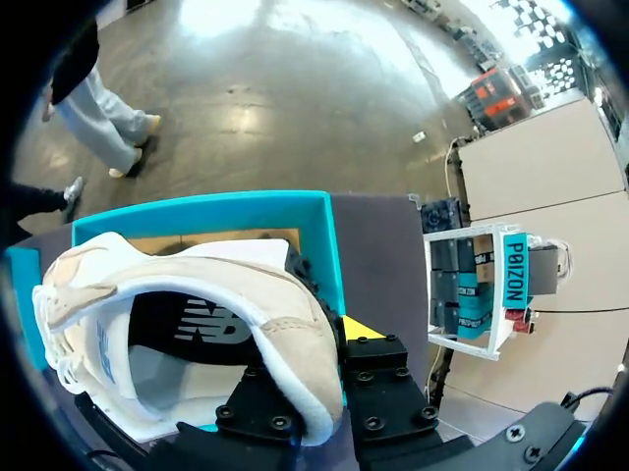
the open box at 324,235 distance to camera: 253 millimeters
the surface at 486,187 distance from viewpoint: 1534 millimeters
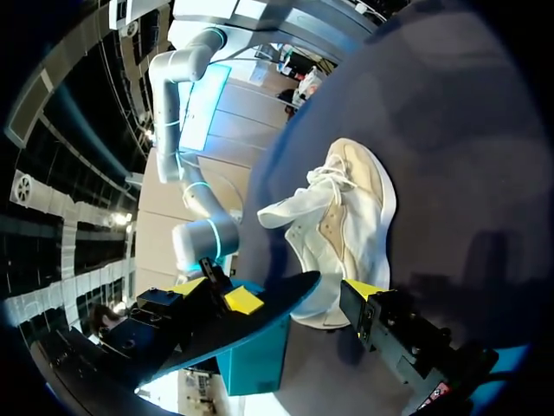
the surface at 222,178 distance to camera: 2209 millimeters
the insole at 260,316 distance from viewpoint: 142 millimeters
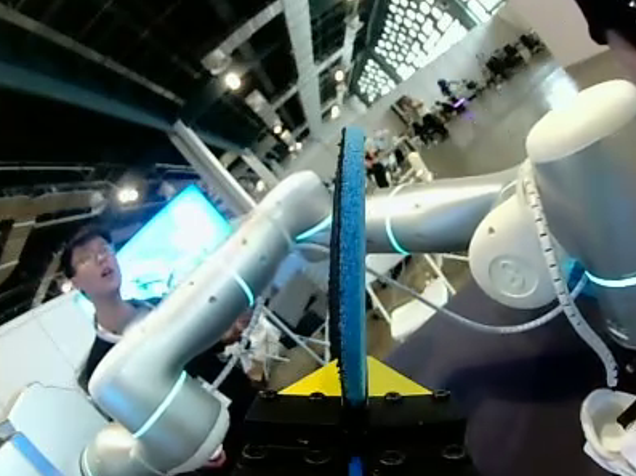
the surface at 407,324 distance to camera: 1865 millimeters
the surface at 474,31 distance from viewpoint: 5871 millimeters
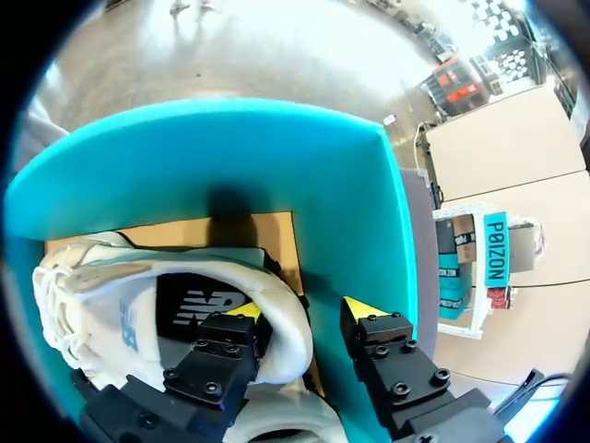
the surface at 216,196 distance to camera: 122 millimeters
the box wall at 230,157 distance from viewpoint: 82 millimeters
